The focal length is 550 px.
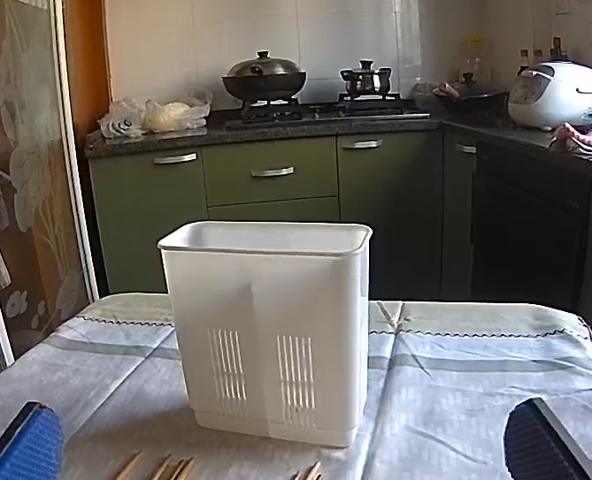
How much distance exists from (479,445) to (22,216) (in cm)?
121.2

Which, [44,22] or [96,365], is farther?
[44,22]

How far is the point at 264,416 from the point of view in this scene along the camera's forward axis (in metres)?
0.398

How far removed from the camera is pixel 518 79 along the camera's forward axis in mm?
1629

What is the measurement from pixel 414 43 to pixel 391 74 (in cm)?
18.8

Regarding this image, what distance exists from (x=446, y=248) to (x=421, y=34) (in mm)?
1044

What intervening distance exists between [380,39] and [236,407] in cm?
223.9

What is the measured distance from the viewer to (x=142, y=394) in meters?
0.472

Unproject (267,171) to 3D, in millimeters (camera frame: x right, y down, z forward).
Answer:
(-98, -238, 1896)

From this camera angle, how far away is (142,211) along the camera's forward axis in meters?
1.880

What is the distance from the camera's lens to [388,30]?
233.2 cm

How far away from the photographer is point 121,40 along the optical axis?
86.44 inches

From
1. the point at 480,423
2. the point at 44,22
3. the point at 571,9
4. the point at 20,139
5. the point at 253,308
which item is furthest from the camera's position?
the point at 571,9

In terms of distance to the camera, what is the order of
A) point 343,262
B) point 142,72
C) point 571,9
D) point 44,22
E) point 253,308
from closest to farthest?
point 343,262
point 253,308
point 44,22
point 571,9
point 142,72

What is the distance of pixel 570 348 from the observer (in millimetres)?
495

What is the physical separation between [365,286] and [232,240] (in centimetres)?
11.1

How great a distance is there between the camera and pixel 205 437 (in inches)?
16.15

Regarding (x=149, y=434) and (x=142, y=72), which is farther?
(x=142, y=72)

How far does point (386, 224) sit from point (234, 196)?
1.867 ft

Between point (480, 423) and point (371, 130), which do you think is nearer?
point (480, 423)

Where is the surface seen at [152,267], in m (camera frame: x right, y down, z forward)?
(-0.525, 0.099, 1.953)

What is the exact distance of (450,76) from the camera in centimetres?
241.4

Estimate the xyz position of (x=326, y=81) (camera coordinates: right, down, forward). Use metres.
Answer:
(0.136, -0.703, 2.354)
